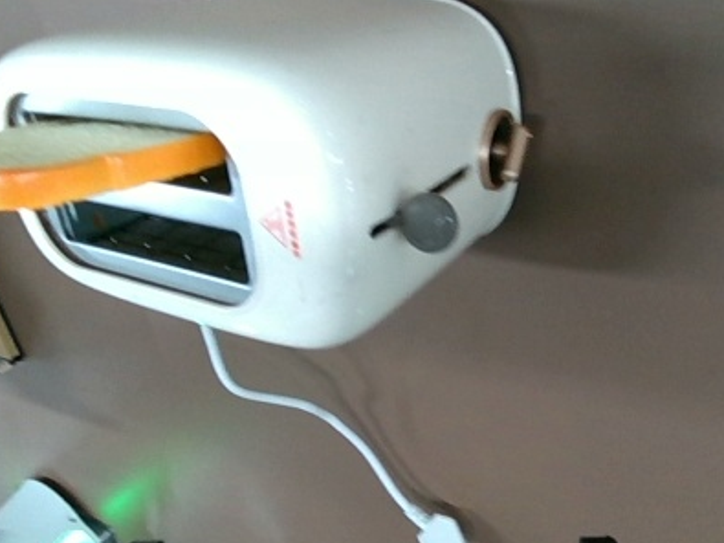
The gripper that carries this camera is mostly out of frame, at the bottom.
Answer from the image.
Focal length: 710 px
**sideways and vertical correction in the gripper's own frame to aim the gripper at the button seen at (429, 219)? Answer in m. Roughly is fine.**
Right 0.01 metres; up 0.07 metres

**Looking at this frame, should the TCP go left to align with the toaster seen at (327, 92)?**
Yes

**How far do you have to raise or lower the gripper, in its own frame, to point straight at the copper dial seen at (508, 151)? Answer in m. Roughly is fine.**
Up 0.10 metres

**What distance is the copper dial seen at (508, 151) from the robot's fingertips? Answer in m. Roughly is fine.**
~0.23 metres

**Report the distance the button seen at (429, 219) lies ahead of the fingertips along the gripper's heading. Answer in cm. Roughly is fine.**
~13 centimetres

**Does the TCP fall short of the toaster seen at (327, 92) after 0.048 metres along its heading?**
Yes

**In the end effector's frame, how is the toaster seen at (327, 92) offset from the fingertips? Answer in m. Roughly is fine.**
Left 0.03 metres; up 0.11 metres; forward 0.12 metres

